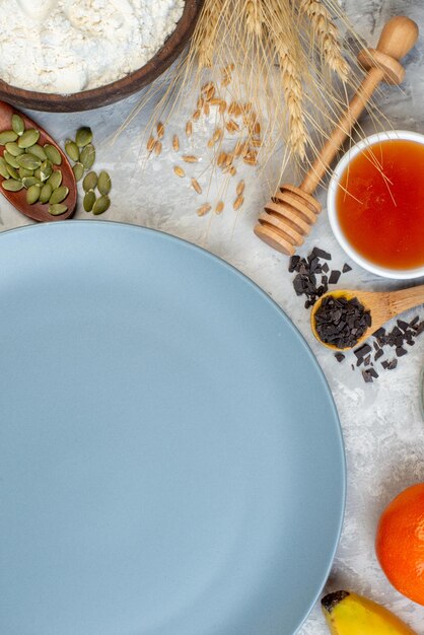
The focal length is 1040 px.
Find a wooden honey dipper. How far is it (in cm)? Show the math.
Location: (299, 200)
Endpoints: (271, 244), (409, 19)
Span in pixels = sqrt((409 - 271)^2 + (244 - 19)^2) = 264 px
Actual span: about 15.7 cm
Distance from the camera = focal length * actual span / span in pixels = 1040 * 15.7 / 264 = 61.8 cm
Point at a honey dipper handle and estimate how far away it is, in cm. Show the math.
Location: (385, 46)
Endpoints: (306, 192), (408, 19)
Span in pixels = sqrt((408 - 306)^2 + (192 - 19)^2) = 201 px
Actual span: about 11.8 cm
Distance from the camera = focal length * actual span / span in pixels = 1040 * 11.8 / 201 = 61.1 cm
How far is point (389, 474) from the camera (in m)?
0.654
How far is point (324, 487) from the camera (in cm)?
62.4
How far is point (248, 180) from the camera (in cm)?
65.6
